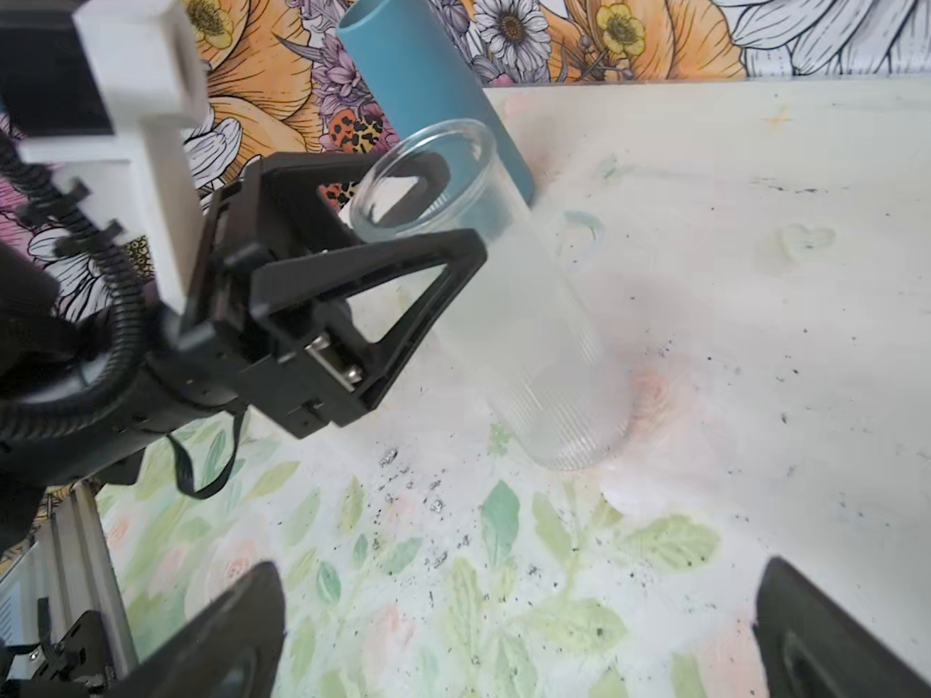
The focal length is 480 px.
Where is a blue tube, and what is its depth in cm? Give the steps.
Location: (421, 79)
Opposite edges: (396, 130), (477, 78)
Size in the image = √((477 − 396)² + (130 − 78)²) = 96 px
Physical size ≈ 8.3 cm
Distance = focal length × physical size ÷ size in the image = 480 × 8.3 ÷ 96 = 41.5 cm
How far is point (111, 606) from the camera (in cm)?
44.8
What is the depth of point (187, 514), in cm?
47.1
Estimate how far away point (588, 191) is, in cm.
47.6
